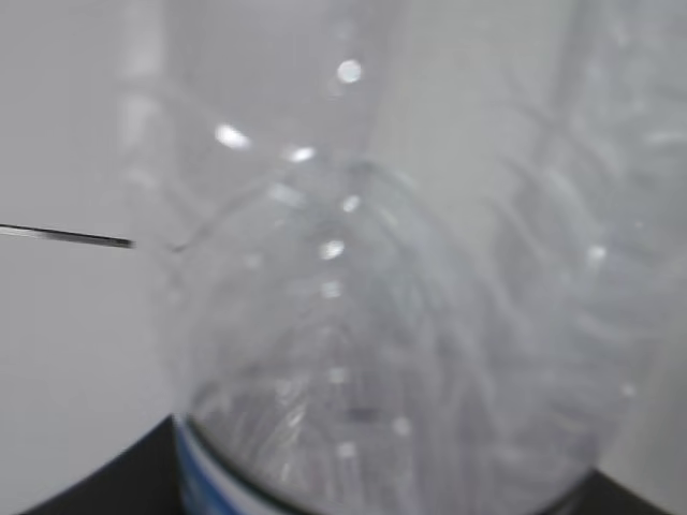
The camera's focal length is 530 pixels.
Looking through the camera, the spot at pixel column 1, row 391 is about 40.0 cm away.
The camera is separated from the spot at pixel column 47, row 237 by 41.1 cm.
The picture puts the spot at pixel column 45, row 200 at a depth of 40.9 cm.
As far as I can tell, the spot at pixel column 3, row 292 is 40.1 cm from the camera.
